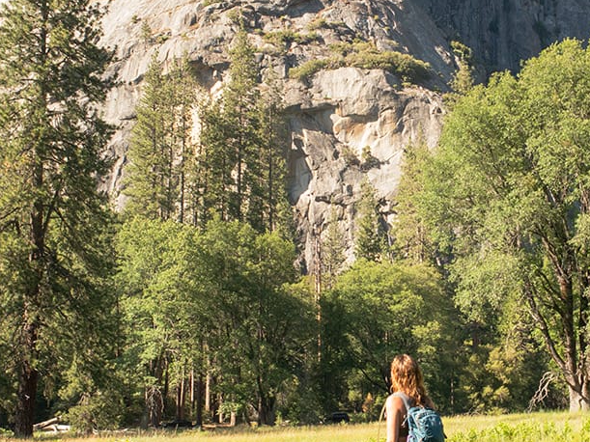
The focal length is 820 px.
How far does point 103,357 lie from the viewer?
3257 centimetres

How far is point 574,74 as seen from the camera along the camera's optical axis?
26.4 m

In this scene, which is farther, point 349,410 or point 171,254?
point 349,410

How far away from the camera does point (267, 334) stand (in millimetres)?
52274

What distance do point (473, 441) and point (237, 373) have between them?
32.2 m

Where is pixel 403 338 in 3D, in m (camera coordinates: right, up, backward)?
(7.65, -8.26, -57.90)

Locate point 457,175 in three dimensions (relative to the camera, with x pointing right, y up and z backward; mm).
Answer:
(5607, 1583, -28060)

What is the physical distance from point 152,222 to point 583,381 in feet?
126

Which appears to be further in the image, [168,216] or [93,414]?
[168,216]

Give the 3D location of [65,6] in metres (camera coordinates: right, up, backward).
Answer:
(-8.26, 7.90, -31.86)

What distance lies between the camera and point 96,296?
31.6 meters

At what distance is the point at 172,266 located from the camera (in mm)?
48713

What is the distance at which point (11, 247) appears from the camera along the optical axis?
2987cm

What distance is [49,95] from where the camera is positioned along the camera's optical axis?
102 feet

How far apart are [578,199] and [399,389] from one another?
22.1 m

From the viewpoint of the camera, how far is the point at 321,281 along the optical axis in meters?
70.1

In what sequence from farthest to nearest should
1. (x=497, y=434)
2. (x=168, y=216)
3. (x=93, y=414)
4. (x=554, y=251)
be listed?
(x=168, y=216)
(x=93, y=414)
(x=554, y=251)
(x=497, y=434)

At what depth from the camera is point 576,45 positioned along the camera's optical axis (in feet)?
91.0

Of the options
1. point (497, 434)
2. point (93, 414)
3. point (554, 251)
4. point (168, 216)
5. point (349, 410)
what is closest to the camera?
point (497, 434)

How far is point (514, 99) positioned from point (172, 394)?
4151 centimetres

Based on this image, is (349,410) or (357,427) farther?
(349,410)

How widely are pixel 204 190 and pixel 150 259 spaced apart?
900 inches

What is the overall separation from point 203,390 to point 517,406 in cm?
2208
